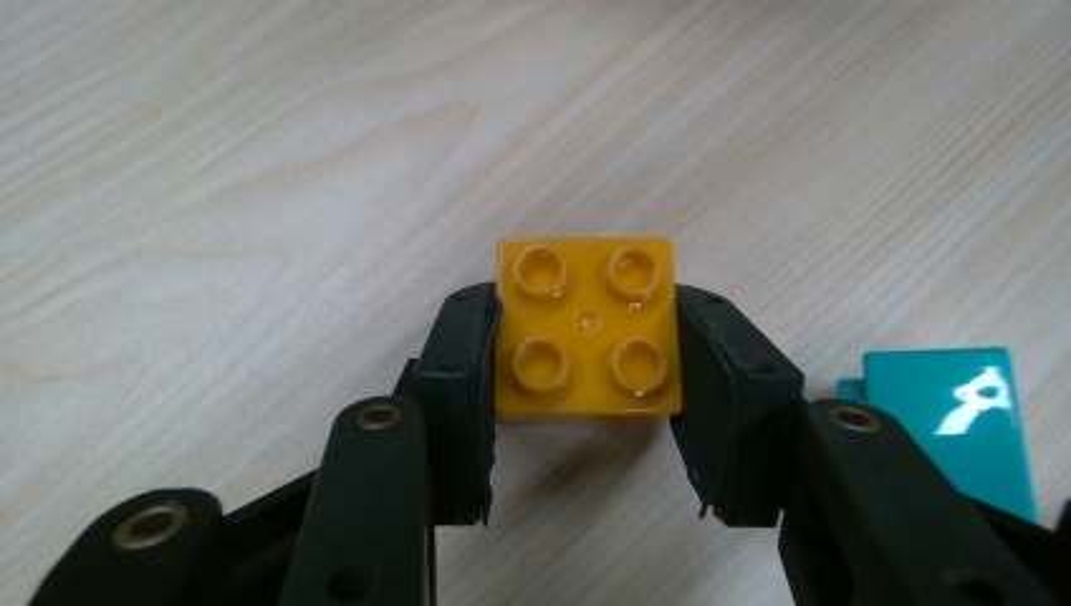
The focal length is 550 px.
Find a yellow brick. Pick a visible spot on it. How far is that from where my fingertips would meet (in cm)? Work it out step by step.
Where the fingertips would meet: at (582, 339), depth ≈ 11.4 cm
Yellow brick: at (584, 344), depth ≈ 8.8 cm
Ahead = object depth − fingertip depth = 8.8 − 11.4 = -2.6 cm
Right of the fingertips ≈ -0.2 cm
Down from the fingertips ≈ -0.1 cm
Straight-line distance = √(ahead² + right² + down²) = √((-2.6)² + (-0.2)² + (-0.1)²) = 2.6 cm
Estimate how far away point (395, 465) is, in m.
0.062
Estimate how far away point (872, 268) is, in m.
0.124
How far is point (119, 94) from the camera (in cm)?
13.9
